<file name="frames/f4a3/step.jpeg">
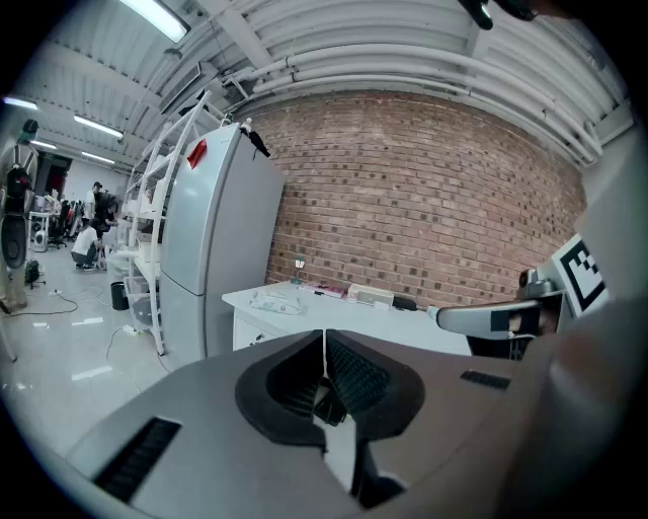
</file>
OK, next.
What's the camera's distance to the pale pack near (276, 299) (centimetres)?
53.7
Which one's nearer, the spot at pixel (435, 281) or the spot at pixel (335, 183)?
spot at pixel (435, 281)
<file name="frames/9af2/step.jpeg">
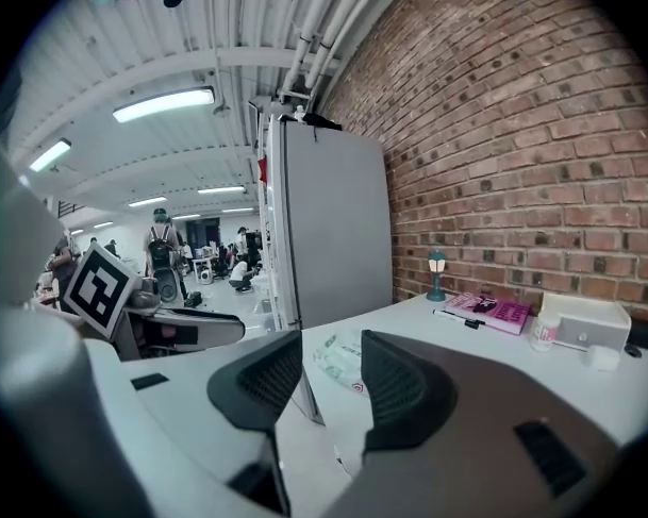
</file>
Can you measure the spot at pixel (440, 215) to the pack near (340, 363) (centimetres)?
64.6
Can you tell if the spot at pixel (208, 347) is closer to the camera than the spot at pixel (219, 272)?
yep
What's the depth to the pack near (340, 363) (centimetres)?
26.2
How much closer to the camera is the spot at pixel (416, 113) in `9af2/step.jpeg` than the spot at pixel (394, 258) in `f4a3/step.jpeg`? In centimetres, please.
40.0
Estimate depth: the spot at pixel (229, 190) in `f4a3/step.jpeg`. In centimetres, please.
64.6
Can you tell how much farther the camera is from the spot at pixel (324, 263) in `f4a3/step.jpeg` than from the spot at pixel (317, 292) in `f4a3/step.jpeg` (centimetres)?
19.5
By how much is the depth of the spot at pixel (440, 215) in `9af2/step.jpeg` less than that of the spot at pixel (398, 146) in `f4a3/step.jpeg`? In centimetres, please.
35.0
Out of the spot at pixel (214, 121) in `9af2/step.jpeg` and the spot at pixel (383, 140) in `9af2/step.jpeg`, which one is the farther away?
spot at pixel (214, 121) in `9af2/step.jpeg`
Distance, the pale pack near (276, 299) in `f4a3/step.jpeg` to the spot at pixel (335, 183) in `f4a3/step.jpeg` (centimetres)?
88.9
